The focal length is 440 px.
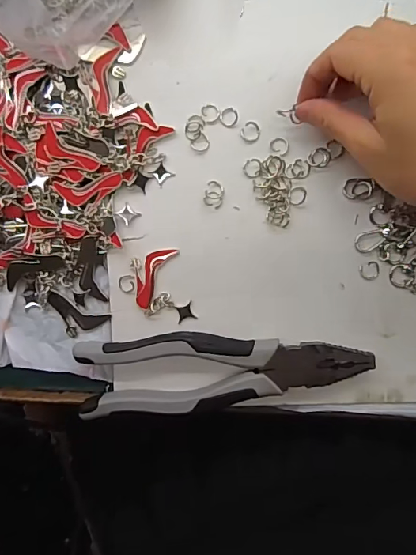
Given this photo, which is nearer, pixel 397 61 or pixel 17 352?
pixel 397 61

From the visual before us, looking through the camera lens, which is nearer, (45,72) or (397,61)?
(397,61)

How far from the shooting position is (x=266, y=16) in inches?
11.66

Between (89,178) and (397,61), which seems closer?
(397,61)

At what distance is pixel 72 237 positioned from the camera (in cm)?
30.9

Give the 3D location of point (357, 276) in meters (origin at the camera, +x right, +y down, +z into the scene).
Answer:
(0.101, -0.001, 0.301)

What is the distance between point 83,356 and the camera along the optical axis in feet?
0.983

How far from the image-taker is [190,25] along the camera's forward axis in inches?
11.95

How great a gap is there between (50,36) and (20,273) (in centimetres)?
15.6

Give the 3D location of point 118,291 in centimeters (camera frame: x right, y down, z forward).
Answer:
(-6.3, 1.0, 31.4)

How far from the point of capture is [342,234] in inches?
11.85

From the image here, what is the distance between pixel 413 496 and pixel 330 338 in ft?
0.429

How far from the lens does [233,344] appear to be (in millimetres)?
295

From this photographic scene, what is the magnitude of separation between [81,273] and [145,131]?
0.108 m

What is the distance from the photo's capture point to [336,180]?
29.9cm

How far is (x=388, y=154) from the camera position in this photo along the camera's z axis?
233 mm

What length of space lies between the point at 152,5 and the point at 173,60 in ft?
0.131

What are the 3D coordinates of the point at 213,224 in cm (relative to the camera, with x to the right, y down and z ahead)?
(0.4, -3.6, 30.6)

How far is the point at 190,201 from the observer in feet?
1.007

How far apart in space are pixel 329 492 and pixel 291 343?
0.350 ft

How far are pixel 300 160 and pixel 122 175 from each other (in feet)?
0.397
